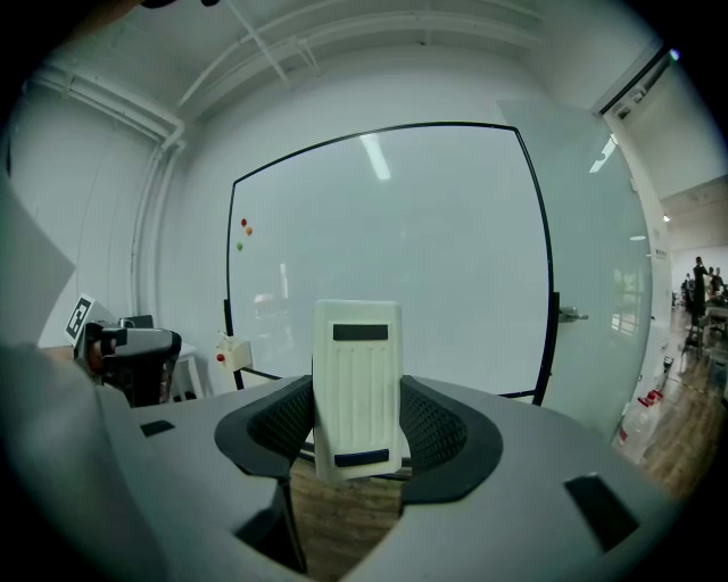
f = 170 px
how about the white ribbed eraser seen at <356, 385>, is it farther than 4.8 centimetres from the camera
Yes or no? yes
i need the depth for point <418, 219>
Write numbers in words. forty-five centimetres
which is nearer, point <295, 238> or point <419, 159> point <419, 159>
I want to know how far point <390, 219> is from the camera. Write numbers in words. forty-seven centimetres
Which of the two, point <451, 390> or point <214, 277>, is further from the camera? point <214, 277>
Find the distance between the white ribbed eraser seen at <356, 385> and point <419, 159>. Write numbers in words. sixty centimetres
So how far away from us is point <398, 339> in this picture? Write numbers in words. ten centimetres
